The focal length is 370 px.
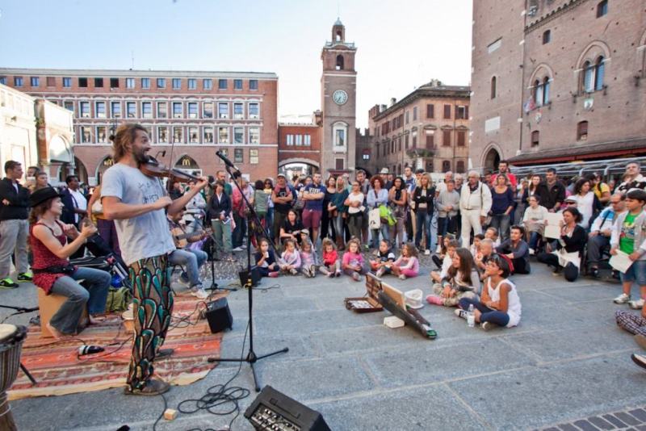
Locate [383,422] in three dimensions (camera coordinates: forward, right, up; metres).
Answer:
(2.69, 0.44, -1.49)

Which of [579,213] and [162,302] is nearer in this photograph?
[162,302]

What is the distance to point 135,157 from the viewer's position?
2.84 metres

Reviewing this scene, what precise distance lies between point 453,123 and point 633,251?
42654mm

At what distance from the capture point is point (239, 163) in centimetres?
4650

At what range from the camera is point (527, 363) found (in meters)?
3.54

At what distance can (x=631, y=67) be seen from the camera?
709 inches

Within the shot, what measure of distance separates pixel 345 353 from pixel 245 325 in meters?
1.41

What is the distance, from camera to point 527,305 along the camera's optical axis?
5.23 metres

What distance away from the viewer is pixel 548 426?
263 centimetres

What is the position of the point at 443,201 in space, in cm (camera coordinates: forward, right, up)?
(877, 283, 33)

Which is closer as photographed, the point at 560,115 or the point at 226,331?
the point at 226,331

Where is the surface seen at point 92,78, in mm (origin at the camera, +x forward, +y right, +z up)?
(45594, -28111, 16690)

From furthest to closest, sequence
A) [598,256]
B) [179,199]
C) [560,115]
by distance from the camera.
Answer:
1. [560,115]
2. [598,256]
3. [179,199]

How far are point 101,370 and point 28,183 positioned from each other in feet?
16.6

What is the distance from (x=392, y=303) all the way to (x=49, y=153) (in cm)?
2947

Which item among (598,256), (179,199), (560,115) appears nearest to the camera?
(179,199)

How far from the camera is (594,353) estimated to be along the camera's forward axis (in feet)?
12.2

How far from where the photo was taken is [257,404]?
2.45 m

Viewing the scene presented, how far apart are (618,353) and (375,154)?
57.4 meters

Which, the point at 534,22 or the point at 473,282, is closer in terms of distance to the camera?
the point at 473,282

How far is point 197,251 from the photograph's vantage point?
6059 mm

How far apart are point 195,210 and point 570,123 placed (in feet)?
72.8
